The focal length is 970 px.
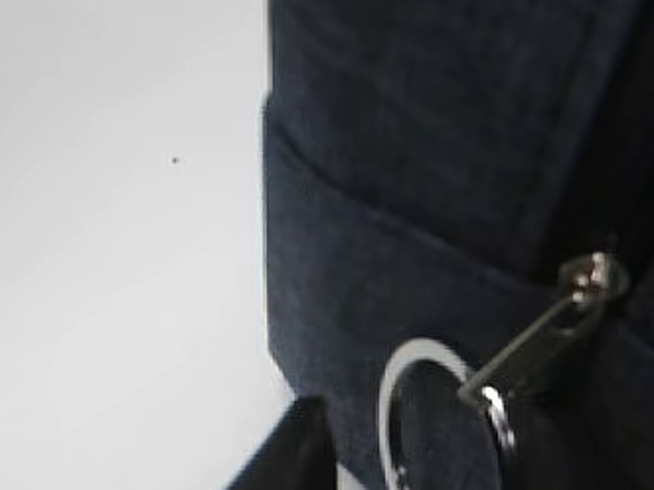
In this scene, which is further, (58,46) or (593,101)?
(58,46)

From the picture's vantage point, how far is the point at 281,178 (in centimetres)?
12.0

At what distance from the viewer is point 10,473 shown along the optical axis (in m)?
0.184

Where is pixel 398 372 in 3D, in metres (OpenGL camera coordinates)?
(0.009, -0.016, -0.121)

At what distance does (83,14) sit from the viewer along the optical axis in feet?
0.868

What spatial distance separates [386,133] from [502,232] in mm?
16

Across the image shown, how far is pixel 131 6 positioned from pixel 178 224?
0.255ft

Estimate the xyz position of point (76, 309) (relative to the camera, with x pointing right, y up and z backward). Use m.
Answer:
(-0.051, -0.013, -0.206)

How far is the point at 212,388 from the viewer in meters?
0.193

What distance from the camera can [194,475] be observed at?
0.595ft

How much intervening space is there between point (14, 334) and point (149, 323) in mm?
26

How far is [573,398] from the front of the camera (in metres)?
0.105

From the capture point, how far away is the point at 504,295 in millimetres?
99

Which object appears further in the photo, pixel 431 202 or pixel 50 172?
pixel 50 172

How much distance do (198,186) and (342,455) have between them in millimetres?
90

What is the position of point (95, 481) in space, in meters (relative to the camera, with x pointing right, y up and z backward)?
(-0.041, -0.043, -0.182)

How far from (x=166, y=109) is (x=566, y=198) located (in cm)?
17.0

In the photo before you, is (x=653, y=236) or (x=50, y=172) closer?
(x=653, y=236)

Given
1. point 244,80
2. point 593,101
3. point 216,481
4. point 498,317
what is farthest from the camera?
point 244,80

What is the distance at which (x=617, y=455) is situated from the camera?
4.00 inches

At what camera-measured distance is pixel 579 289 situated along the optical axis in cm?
9.0

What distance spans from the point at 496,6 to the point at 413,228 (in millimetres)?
31

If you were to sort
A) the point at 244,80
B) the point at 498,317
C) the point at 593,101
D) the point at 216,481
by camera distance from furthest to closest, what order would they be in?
the point at 244,80
the point at 216,481
the point at 498,317
the point at 593,101
